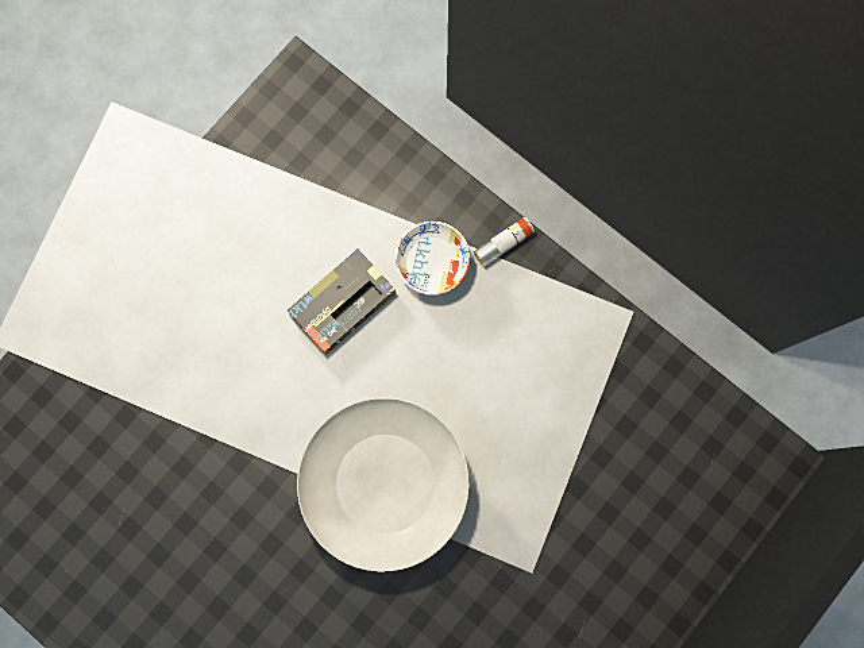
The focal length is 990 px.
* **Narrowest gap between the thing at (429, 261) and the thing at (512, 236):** 10 mm
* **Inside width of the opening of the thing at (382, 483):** 177 mm
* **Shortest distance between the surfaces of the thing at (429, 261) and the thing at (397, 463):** 120 mm
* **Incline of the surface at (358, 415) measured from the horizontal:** 53°
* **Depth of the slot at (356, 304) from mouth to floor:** 19 mm
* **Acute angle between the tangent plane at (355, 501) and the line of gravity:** 90°
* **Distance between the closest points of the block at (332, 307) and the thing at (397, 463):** 73 mm
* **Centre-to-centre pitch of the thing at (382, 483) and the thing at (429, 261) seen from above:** 250 mm
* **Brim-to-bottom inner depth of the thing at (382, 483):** 44 mm
